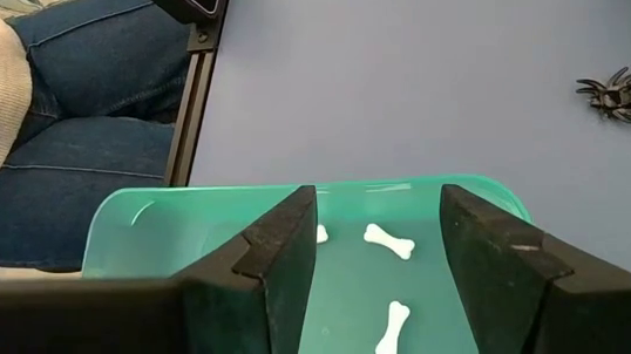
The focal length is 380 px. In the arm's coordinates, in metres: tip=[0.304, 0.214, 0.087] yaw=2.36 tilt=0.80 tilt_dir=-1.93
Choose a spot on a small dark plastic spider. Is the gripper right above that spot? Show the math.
Small dark plastic spider: pixel (619, 97)
Going straight down, the gripper lands at: (435, 239)
Offset right in the picture ~ 0.088 m
Offset up in the picture ~ 0.059 m
Picture right, in the arm's axes = (cos(yaw), sin(yaw)) = (cos(2.36), sin(2.36)) = (-0.710, 0.704)
Picture up, in the arm's axes = (-sin(yaw), cos(yaw)) = (-0.704, -0.710)
Move = offset right * picture right + offset up * picture up = 0.088 * (-0.710, 0.704) + 0.059 * (-0.704, -0.710) = (-0.104, 0.020) m
Goal = tip + move = (0.304, 0.214) + (-0.104, 0.020) = (0.200, 0.234) m
Length of the move = sqrt((-0.104)**2 + 0.020**2) = 0.106 m
Lined up (within 0.02 m)? 0.106 >= 0.02, so no
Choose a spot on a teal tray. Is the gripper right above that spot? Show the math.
Teal tray: pixel (158, 226)
Going straight down, the gripper lands at: (435, 239)
Offset right in the picture ~ -0.142 m
Offset up in the picture ~ 0.008 m
Picture right, in the arm's axes = (cos(yaw), sin(yaw)) = (cos(2.36), sin(2.36)) = (-0.710, 0.704)
Picture up, in the arm's axes = (-sin(yaw), cos(yaw)) = (-0.704, -0.710)
Move = offset right * picture right + offset up * picture up = -0.142 * (-0.710, 0.704) + 0.008 * (-0.704, -0.710) = (0.095, -0.106) m
Goal = tip + move = (0.304, 0.214) + (0.095, -0.106) = (0.399, 0.108) m
Length of the move = sqrt(0.095**2 + (-0.106)**2) = 0.142 m
Lined up (within 0.02 m)? 0.142 >= 0.02, so no
